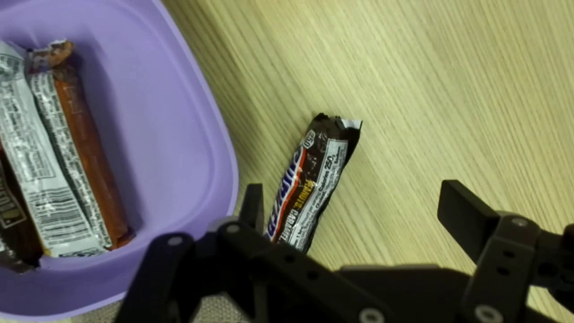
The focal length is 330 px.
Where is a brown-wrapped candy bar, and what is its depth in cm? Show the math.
Position in the image: (311, 184)
Opposite edges: (288, 168), (335, 190)
Span in the image = √((335 − 288)² + (190 − 168)²) = 52 px
True span ≈ 3.2 cm
Distance from the camera = focal length × true span ÷ span in the image = 330 × 3.2 ÷ 52 = 20.3 cm
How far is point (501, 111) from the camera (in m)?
0.22
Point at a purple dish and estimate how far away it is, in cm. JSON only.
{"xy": [161, 143], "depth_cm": 20.4}
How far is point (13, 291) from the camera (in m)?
0.20
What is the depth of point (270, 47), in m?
0.20
